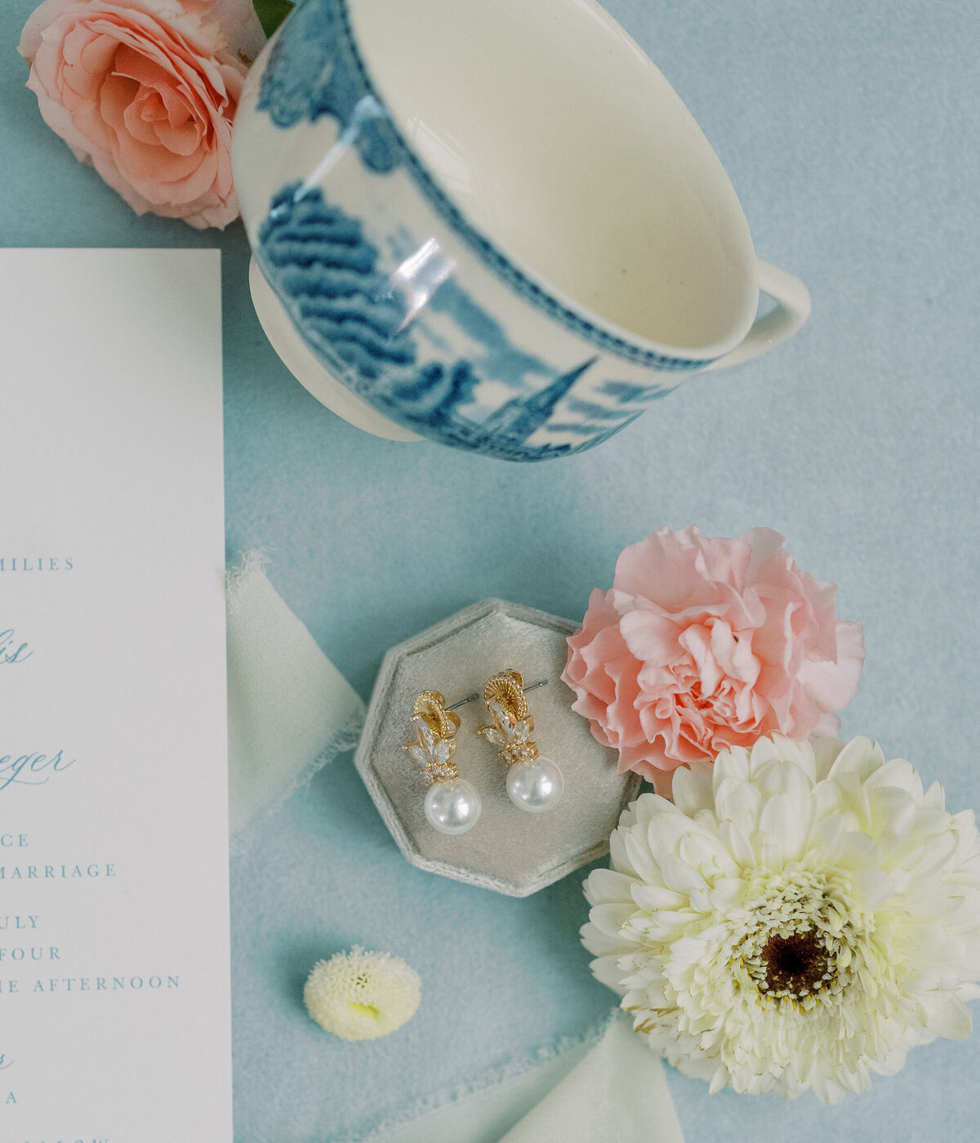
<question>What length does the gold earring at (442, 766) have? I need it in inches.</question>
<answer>1.1 inches.</answer>
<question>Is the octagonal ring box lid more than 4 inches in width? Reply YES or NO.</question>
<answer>NO.</answer>
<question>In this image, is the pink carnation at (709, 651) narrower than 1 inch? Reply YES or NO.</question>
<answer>NO.</answer>
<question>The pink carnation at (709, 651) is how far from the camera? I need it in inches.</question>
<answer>9.6 inches.</answer>
